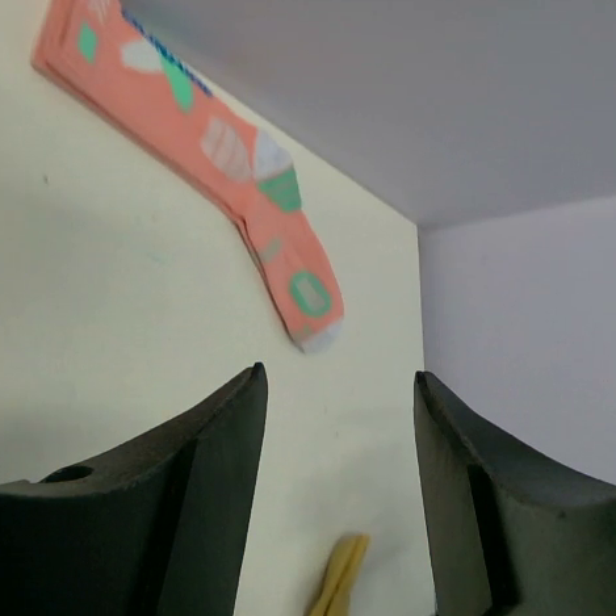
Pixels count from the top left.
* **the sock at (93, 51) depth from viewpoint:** 340 millimeters
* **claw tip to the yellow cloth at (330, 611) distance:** 448 millimeters
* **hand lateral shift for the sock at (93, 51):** 175 millimeters to the left
